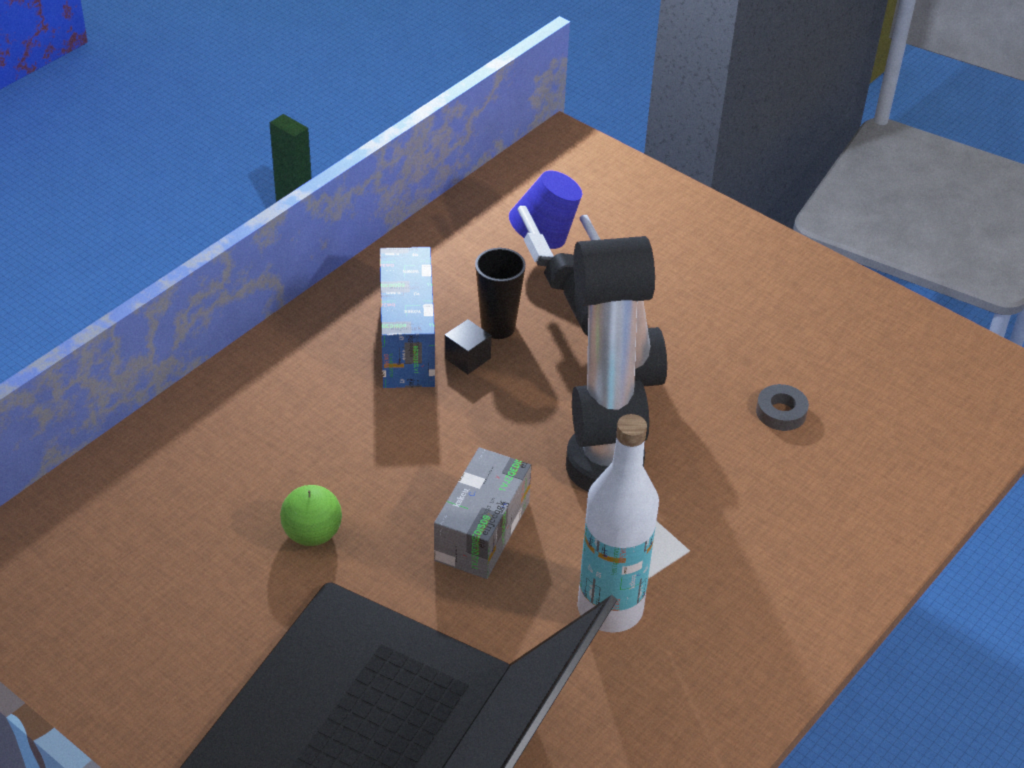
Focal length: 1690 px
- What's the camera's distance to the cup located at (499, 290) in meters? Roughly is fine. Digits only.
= 2.2
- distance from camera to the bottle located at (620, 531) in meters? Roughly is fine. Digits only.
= 1.8
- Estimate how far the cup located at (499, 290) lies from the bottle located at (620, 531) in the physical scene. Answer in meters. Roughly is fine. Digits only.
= 0.5
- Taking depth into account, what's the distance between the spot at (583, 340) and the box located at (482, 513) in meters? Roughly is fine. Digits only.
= 0.4
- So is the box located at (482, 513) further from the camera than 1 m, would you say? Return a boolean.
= true
